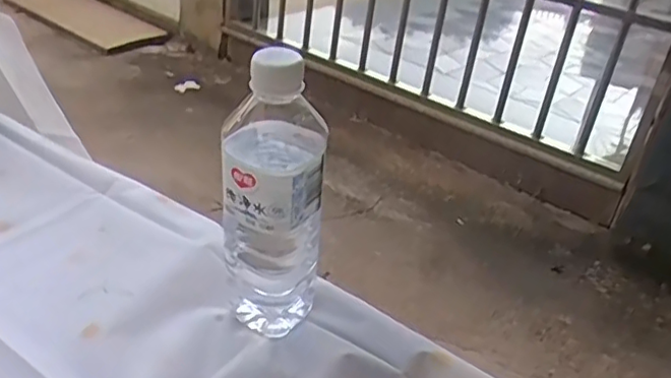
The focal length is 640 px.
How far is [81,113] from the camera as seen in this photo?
6.202 ft

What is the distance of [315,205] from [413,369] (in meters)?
0.14

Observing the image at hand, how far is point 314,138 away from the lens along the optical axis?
435 mm

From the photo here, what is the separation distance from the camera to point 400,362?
45.7 cm

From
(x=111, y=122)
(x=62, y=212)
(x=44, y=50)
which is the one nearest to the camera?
(x=62, y=212)

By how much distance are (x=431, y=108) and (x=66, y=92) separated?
43.40 inches

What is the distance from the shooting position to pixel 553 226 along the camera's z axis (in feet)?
5.39

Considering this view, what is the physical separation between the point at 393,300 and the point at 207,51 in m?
1.40

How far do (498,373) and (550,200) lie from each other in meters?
0.66

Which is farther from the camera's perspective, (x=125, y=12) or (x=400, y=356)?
(x=125, y=12)

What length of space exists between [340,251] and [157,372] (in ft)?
3.36

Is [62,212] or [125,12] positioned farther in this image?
[125,12]

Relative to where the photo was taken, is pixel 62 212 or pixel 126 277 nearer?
pixel 126 277

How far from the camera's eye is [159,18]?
247.9cm

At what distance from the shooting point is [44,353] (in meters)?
0.43

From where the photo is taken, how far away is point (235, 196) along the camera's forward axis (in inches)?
16.47

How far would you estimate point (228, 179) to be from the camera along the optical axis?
16.39 inches

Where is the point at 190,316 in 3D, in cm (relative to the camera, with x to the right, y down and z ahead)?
(-10.9, 9.6, 47.9)

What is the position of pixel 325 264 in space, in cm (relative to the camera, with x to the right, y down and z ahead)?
(-2.2, 17.0, 143.1)

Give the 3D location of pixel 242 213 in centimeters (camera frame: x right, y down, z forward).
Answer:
(-6.1, 1.6, 42.1)

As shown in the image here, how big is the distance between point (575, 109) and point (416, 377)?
6.308ft

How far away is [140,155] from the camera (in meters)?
1.80

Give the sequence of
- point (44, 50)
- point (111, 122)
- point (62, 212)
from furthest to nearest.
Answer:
1. point (44, 50)
2. point (111, 122)
3. point (62, 212)
